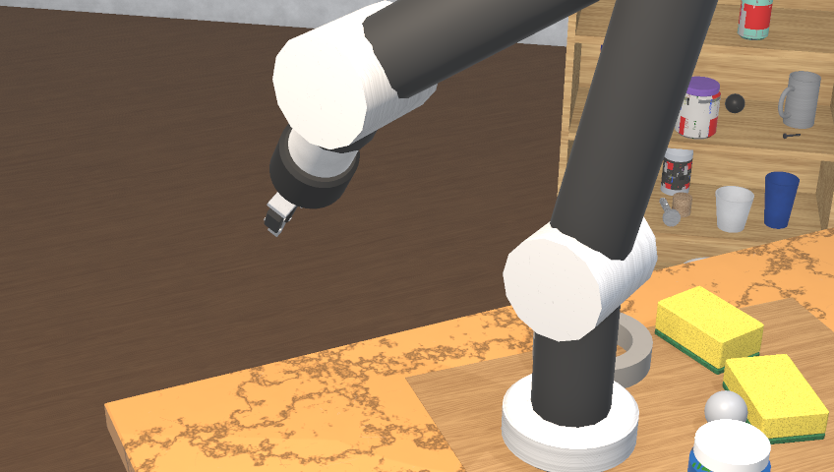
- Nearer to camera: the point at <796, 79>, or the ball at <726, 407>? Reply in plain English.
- Going with the ball at <726, 407>.
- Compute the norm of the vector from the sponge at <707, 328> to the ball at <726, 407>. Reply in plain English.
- Best guess: 12cm.
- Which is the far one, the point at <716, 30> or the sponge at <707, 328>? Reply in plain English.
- The point at <716, 30>.
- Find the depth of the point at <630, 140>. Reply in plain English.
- It's about 102cm away.
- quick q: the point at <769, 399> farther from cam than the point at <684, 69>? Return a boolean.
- true
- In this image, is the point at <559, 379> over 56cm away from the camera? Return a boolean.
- true
